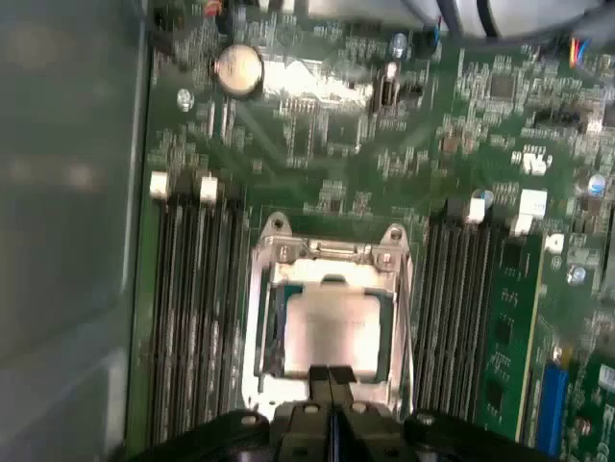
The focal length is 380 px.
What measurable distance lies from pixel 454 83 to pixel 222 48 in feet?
0.41

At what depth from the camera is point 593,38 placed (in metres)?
0.20

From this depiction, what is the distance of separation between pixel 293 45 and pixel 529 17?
0.13 meters

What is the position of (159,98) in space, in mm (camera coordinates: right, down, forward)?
(-75, -71, 195)

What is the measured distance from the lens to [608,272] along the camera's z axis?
20.7 cm

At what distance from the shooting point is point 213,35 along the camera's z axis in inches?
7.72

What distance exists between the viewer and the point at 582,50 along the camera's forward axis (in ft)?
0.67

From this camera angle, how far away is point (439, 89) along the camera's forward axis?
0.20 meters

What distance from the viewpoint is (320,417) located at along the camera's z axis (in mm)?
104

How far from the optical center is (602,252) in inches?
8.14

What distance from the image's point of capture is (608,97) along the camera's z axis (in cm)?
20.2

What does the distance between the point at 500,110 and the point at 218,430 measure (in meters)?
0.20

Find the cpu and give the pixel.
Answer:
(332,328)

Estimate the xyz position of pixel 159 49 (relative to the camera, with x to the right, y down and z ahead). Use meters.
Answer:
(-0.075, -0.096, 0.194)

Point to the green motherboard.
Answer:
(317, 144)

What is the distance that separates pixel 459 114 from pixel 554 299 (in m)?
0.11
